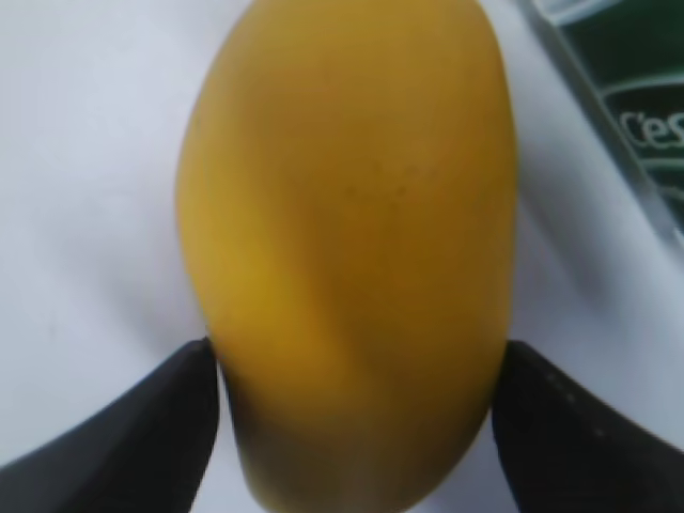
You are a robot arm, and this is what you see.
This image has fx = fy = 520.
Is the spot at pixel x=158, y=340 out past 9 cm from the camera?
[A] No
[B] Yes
B
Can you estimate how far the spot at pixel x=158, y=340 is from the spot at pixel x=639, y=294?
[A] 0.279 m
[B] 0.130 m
B
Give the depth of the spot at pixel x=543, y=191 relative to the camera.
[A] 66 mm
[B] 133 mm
B
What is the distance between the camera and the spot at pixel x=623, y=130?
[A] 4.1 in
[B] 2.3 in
A
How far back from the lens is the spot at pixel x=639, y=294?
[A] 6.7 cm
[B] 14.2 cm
B
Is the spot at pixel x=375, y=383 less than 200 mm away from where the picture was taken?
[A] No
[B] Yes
B
